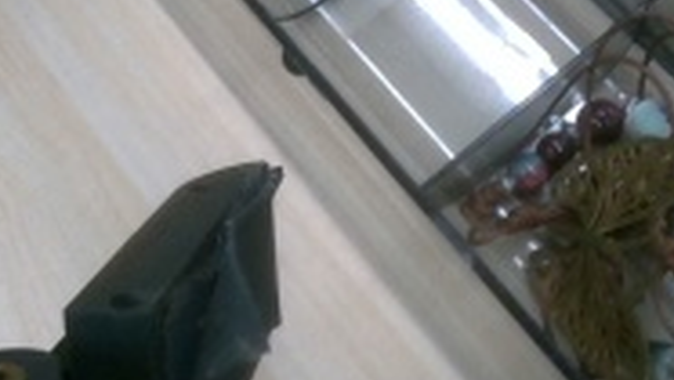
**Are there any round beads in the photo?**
Yes, there are some round beads on the right side.

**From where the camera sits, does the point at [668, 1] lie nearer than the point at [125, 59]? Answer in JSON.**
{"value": true}

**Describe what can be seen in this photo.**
A dark gripper finger reaches in from the lower left over a pale, wood-grained surface. On the right is a clear, dark-edged container with compartments, one of them holding beads, cords and a brownish-green stringy item. The image is somewhat blurry, and bright light reflects off the compartment at the top.

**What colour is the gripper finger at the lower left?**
The gripper finger is black.

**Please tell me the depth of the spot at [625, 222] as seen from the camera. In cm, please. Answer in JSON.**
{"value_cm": 14.2}

